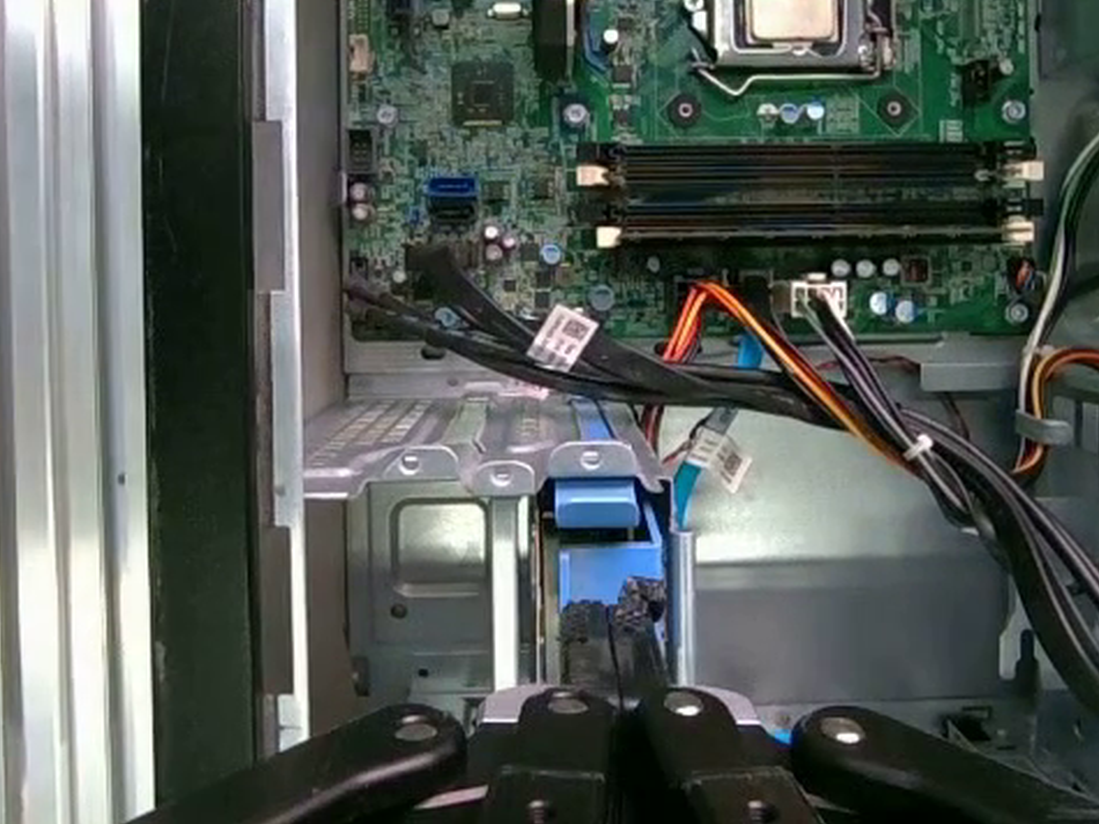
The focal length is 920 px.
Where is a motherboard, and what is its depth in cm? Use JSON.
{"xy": [688, 21], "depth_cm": 32.4}
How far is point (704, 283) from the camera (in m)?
0.295
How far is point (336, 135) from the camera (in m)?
0.314
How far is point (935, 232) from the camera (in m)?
0.319
